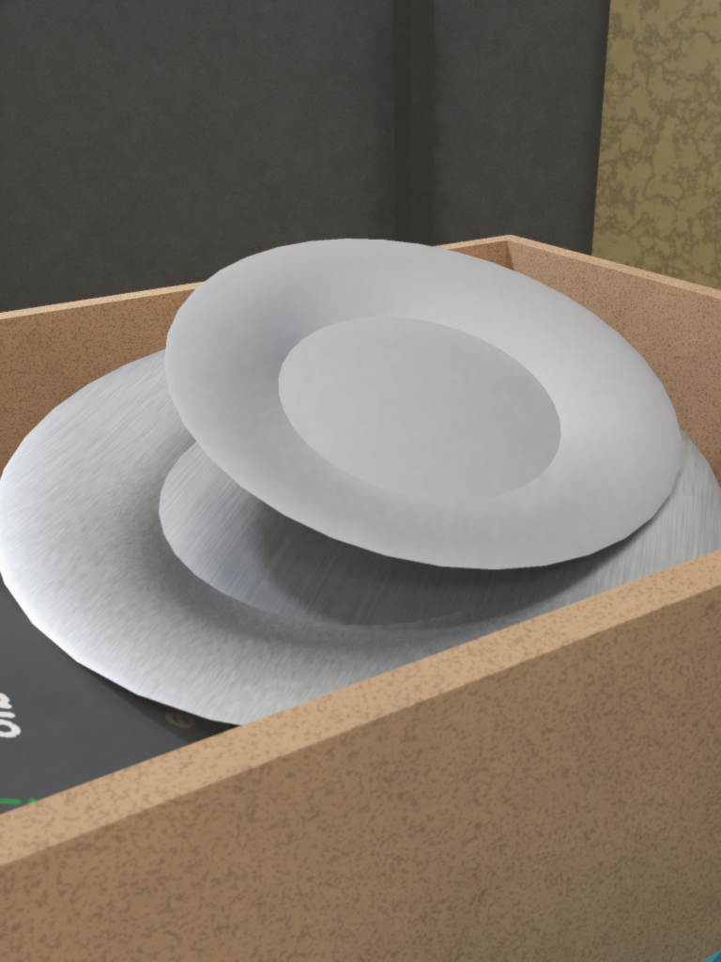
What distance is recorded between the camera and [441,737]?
0.169 m

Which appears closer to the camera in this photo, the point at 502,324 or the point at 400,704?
the point at 400,704

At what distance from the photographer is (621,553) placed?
11.37 inches

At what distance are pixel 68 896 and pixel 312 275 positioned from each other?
275mm

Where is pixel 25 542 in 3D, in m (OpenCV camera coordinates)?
(-0.099, 0.018, 0.285)

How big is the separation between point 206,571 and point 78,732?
0.082m

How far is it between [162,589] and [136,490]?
0.183 feet

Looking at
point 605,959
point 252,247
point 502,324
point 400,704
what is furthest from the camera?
point 252,247

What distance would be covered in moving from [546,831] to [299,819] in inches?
2.44

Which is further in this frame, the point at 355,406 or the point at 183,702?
the point at 355,406

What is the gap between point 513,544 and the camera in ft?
0.932

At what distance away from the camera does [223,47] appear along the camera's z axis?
264.7 cm

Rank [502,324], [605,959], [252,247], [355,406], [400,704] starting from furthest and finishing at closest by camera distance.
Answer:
[252,247] > [502,324] > [355,406] > [605,959] > [400,704]

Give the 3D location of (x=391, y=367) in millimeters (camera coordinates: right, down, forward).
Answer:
(12, -42, 355)

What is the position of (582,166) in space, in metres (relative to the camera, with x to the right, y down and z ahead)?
(0.631, -0.892, 2.743)

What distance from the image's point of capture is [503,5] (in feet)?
8.446

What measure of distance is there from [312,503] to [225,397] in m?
0.055

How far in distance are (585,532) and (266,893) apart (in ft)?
0.539

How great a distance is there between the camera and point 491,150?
2.735 metres

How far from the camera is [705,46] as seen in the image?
2373mm

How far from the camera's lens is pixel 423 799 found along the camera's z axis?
0.173m

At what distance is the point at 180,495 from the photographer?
1.059ft
